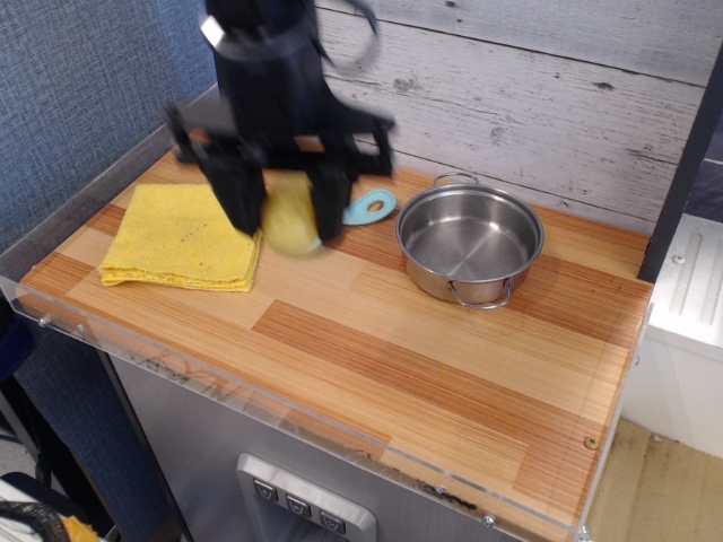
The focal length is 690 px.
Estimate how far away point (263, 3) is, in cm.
24.0
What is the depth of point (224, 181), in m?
0.31
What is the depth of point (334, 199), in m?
0.31
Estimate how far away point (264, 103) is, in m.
0.28
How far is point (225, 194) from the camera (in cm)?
31.9
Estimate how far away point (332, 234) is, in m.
0.33
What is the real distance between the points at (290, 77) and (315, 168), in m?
0.05
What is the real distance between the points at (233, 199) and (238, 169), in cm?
1.5
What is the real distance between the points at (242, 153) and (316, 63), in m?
0.05
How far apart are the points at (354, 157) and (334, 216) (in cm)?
3.2
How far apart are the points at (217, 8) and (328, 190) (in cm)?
8.9
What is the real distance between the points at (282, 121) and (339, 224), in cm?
6.0
